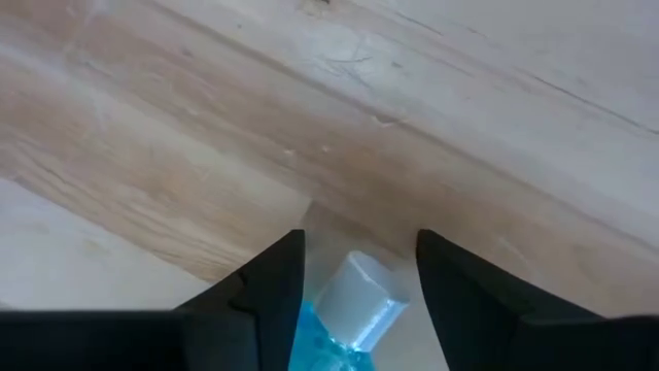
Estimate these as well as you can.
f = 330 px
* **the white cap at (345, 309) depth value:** 3.8 in.
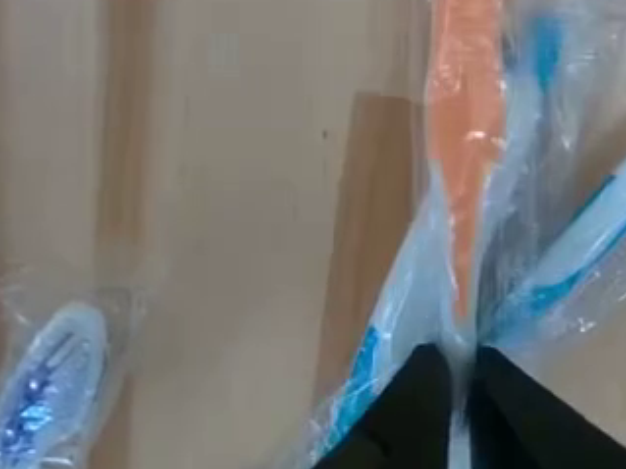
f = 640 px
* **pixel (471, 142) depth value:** 4.2 in.
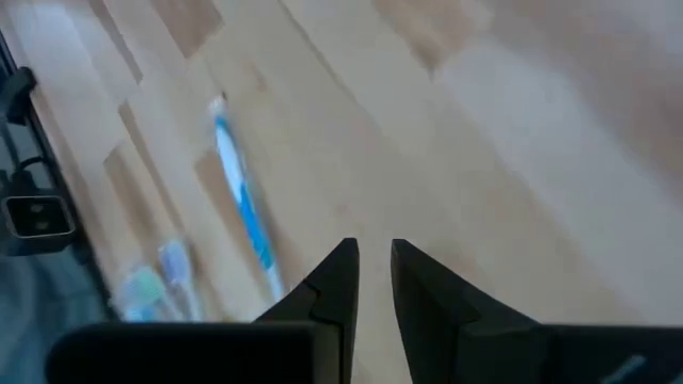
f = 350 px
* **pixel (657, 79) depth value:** 6.3 in.
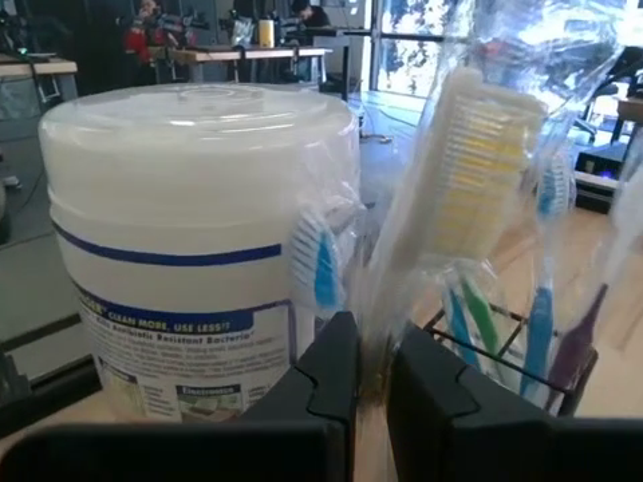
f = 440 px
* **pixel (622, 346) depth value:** 14.2 in.
